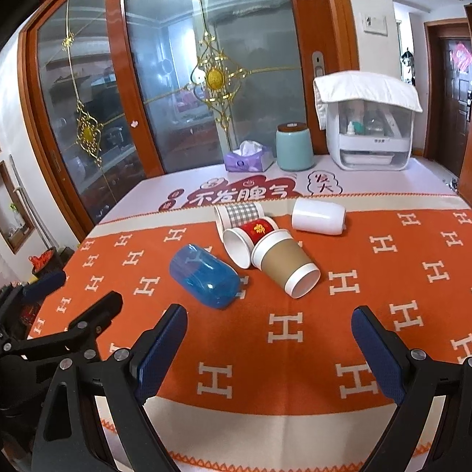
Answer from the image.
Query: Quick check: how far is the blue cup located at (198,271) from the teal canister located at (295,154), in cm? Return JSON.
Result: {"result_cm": 46.5}
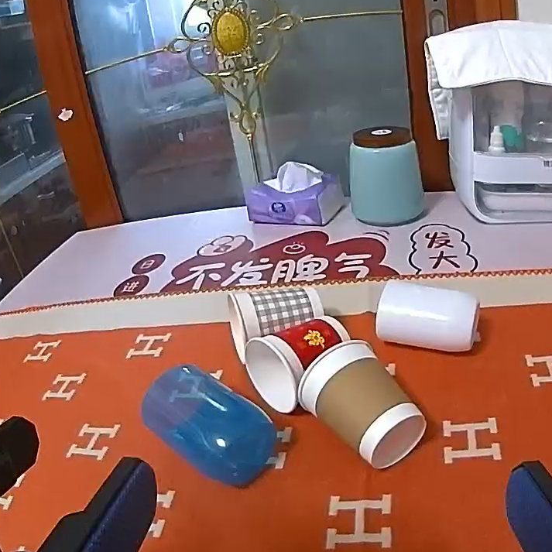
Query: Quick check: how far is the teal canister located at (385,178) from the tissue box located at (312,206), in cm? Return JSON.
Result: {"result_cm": 12.8}
